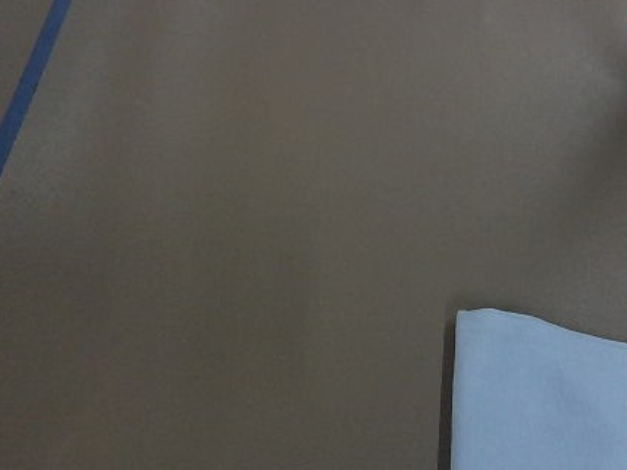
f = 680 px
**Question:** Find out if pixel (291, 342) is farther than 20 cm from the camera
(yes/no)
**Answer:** yes

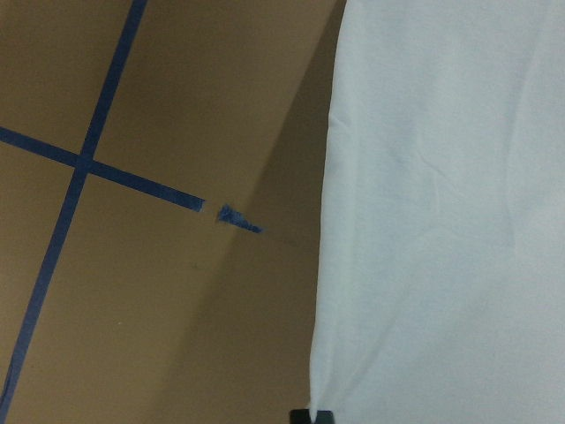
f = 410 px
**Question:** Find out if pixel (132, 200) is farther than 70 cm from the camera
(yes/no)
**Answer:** no

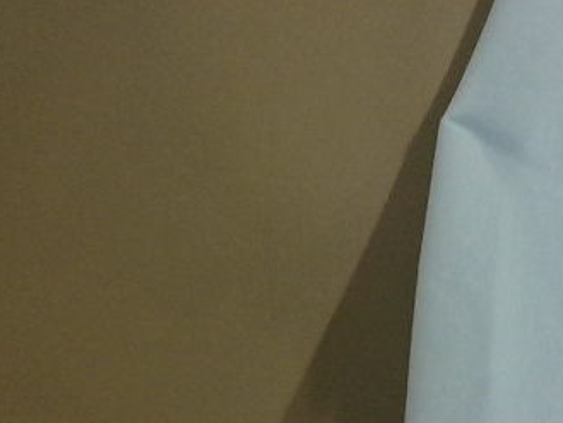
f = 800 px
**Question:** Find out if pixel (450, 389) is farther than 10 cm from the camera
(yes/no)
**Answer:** yes

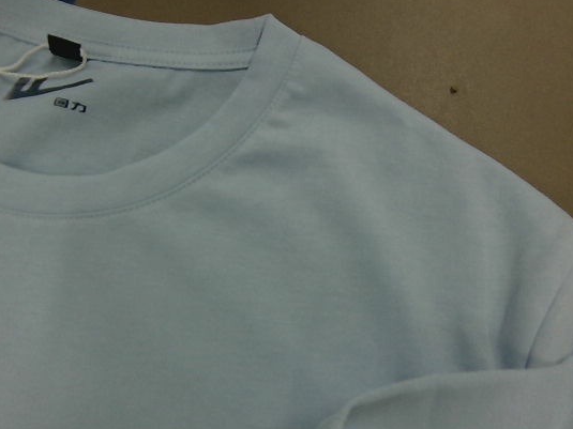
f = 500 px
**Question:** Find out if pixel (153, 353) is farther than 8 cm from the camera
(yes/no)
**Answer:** yes

